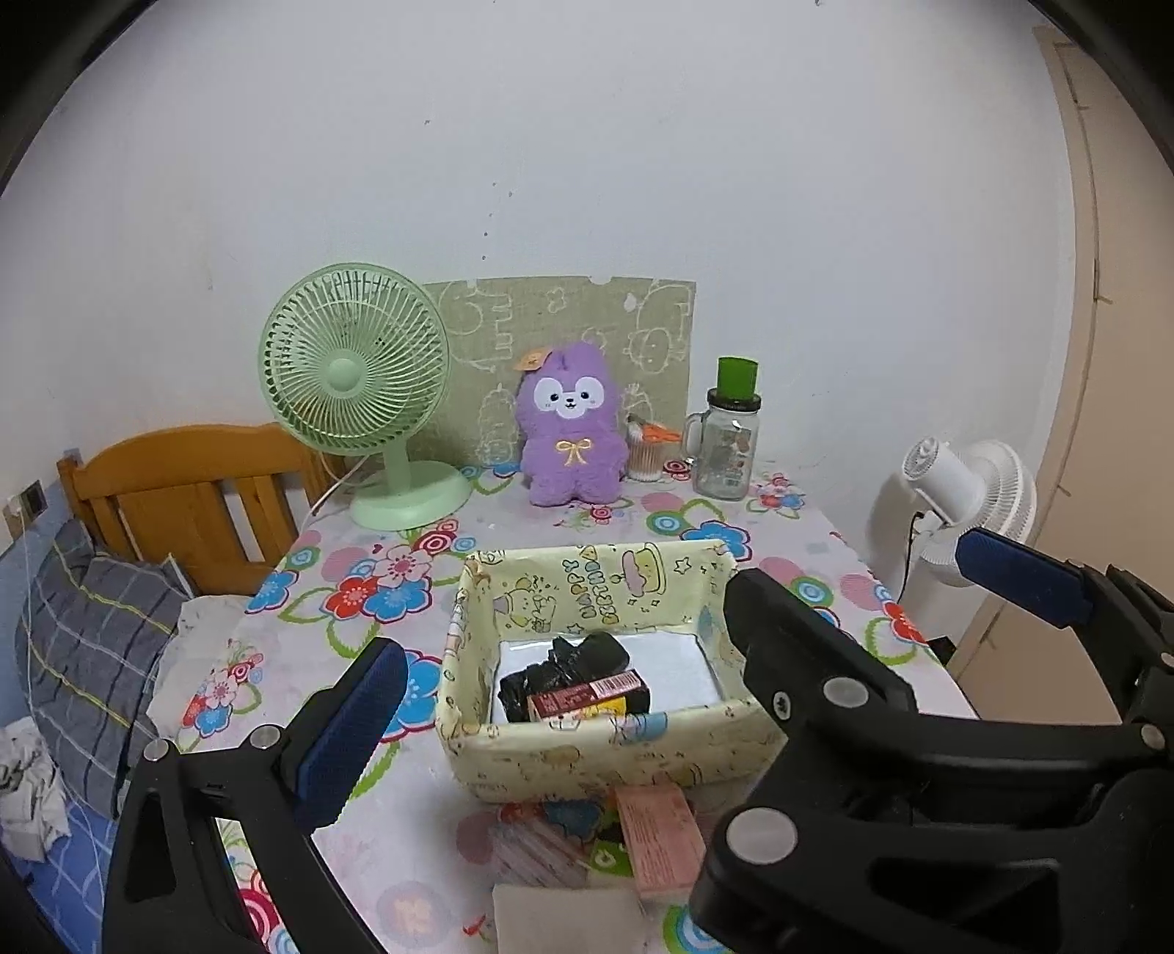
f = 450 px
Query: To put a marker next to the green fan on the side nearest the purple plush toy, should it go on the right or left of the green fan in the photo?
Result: Right.
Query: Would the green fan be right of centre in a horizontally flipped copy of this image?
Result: Yes.
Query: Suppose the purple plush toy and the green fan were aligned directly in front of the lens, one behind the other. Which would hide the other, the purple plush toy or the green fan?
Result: The green fan.
